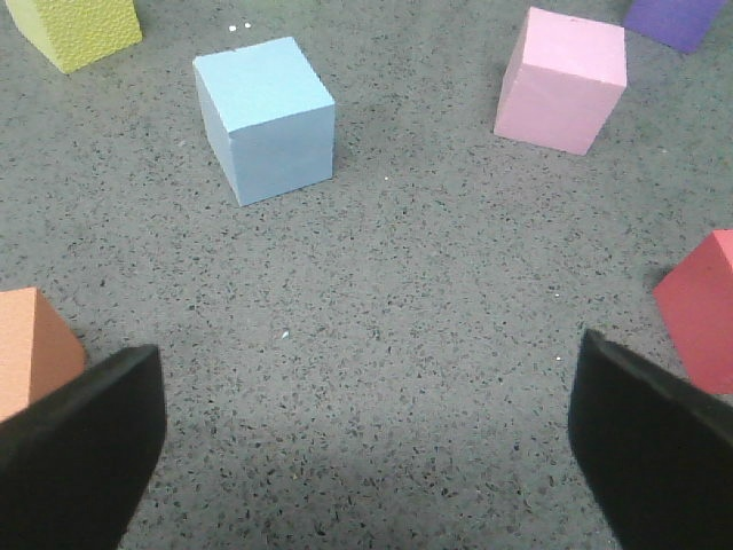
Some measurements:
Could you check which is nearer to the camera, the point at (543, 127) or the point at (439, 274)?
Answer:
the point at (439, 274)
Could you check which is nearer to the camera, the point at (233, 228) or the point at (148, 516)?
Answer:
the point at (148, 516)
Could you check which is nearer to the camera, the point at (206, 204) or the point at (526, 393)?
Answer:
the point at (526, 393)
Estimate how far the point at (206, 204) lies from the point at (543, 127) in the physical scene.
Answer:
approx. 21.7 centimeters
